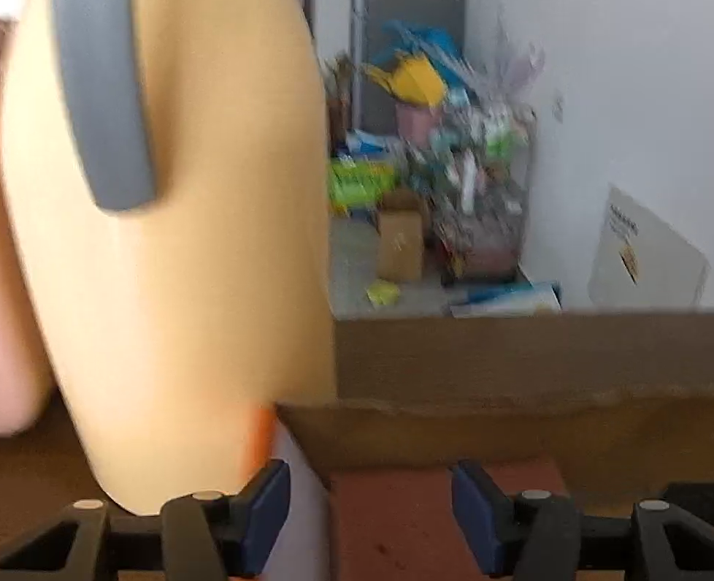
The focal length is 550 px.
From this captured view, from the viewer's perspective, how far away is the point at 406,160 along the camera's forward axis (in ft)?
8.212

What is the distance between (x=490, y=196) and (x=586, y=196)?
0.489 metres

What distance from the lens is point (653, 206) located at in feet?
3.598

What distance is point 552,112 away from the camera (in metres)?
1.605

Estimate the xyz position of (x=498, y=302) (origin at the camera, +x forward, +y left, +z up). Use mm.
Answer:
(1372, -364, -29)

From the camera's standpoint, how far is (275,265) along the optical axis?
0.195 m

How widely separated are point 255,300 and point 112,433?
3.51 inches

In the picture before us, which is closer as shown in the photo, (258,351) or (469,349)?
(258,351)

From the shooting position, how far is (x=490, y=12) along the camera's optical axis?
2.125 m

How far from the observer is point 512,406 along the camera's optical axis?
0.700ft

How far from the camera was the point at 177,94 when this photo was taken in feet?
0.488

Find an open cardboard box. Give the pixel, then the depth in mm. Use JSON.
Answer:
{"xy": [594, 419], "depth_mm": 214}

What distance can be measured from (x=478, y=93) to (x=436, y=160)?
1.030ft

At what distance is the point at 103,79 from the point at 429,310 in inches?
69.65

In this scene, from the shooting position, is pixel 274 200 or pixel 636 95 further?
pixel 636 95

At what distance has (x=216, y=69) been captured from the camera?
155mm

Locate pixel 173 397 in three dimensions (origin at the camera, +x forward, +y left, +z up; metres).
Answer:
(0.195, 0.069, -0.039)

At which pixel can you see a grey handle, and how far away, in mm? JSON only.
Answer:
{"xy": [111, 92], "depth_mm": 118}

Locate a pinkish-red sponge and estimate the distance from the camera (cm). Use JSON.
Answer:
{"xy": [412, 536], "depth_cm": 19.4}

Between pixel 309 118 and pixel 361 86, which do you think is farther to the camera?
pixel 361 86
